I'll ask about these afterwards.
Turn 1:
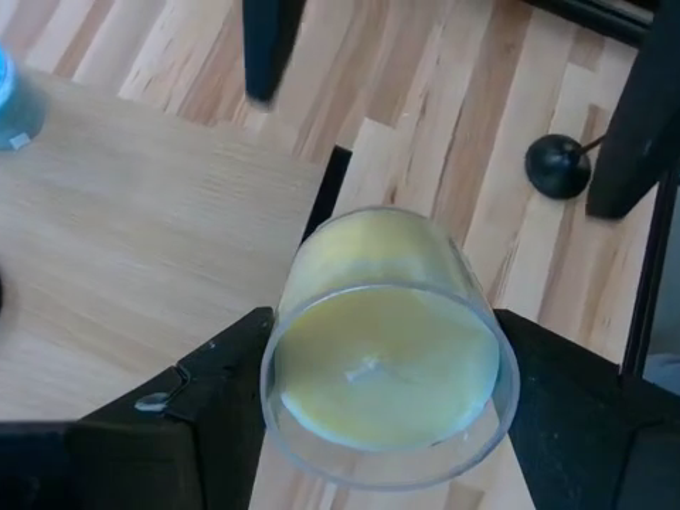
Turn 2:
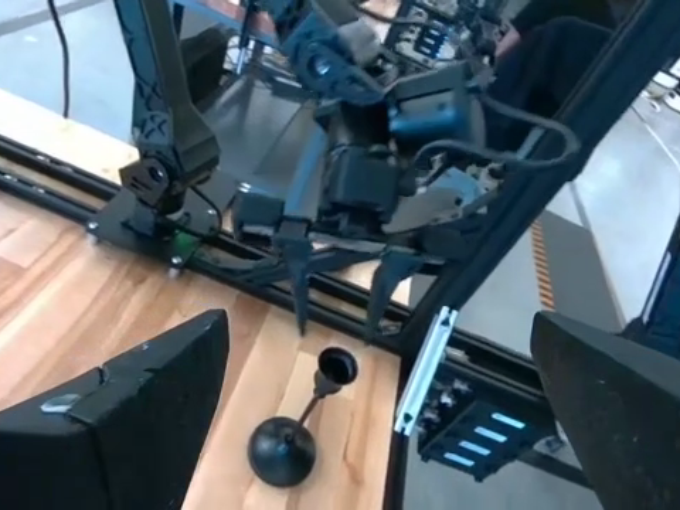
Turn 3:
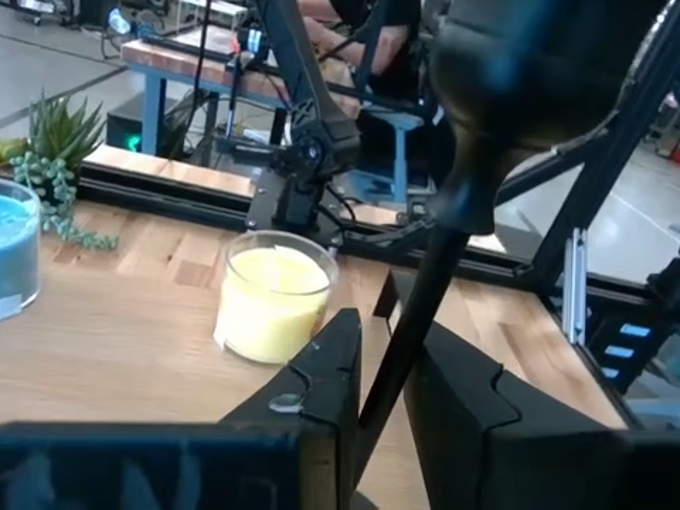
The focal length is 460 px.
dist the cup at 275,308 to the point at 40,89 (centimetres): 389.4
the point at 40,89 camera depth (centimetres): 324.0
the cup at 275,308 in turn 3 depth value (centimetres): 19.4
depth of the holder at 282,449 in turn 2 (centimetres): 43.9
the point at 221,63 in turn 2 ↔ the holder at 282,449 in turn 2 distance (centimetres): 215.8
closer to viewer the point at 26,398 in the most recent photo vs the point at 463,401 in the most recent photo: point at 463,401 in the most recent photo
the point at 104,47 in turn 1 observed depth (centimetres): 43.4
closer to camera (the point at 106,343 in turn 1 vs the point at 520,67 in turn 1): point at 106,343 in turn 1
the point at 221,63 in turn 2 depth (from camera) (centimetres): 221.4
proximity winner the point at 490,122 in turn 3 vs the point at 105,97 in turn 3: point at 490,122 in turn 3
